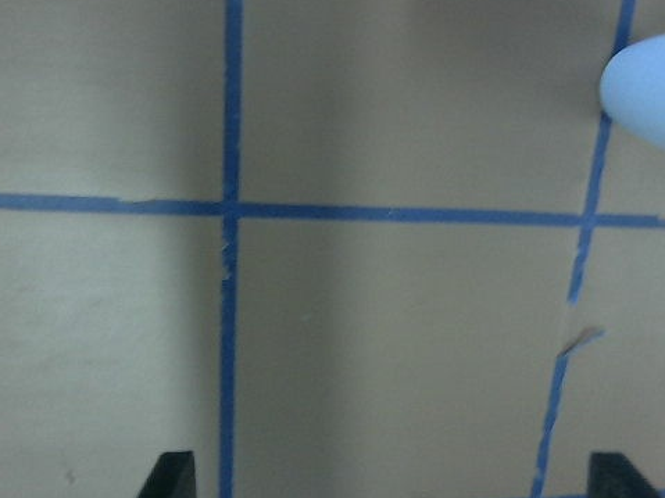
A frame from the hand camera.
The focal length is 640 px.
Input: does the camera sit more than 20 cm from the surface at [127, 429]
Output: yes
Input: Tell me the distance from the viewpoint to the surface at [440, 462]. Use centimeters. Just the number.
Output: 48.2
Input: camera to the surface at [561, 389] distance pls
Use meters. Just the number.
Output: 0.480
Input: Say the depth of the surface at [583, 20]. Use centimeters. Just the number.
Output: 39.5
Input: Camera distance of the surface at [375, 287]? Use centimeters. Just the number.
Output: 42.7
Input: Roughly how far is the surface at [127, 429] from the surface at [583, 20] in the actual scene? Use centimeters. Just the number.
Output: 39.3
